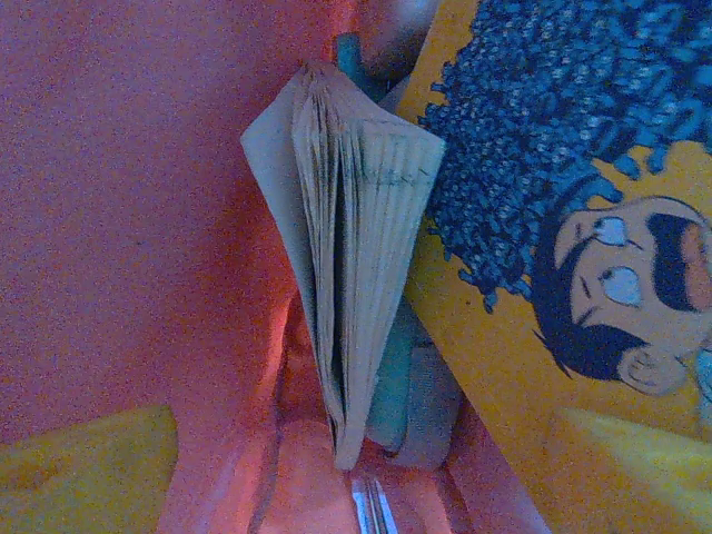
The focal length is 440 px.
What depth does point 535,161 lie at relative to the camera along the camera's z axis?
0.10m

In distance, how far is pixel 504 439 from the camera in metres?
0.11

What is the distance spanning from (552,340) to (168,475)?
8.8 centimetres

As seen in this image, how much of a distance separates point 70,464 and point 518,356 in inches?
3.62

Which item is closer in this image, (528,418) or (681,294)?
(681,294)

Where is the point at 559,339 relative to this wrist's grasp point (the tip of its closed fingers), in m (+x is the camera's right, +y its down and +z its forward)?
(0.043, -0.018, 0.002)

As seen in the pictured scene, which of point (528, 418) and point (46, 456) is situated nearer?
point (46, 456)

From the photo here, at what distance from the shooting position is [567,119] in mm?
94

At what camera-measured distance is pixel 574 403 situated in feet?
0.30

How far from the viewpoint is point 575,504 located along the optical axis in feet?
0.27

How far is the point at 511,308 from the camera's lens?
0.11 m

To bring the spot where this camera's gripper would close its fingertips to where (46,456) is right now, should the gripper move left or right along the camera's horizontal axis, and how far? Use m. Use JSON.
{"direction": "left", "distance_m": 0.052}

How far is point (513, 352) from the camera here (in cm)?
10.6

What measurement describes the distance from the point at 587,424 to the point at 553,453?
15mm

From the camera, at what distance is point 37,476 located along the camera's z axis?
0.235 ft

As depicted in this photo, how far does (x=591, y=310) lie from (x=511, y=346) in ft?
0.08

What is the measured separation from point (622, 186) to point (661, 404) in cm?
4.1

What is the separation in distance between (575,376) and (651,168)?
4.4 centimetres

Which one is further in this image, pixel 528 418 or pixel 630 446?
pixel 528 418

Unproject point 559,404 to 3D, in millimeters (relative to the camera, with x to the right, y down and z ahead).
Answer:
(43, 31, 95)

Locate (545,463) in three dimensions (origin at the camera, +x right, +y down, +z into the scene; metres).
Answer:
(0.040, 0.043, 0.094)

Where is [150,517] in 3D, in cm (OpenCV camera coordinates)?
(-4.1, 4.9, 8.3)

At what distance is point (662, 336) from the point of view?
77 mm

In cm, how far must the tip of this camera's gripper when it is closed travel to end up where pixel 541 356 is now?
4.4
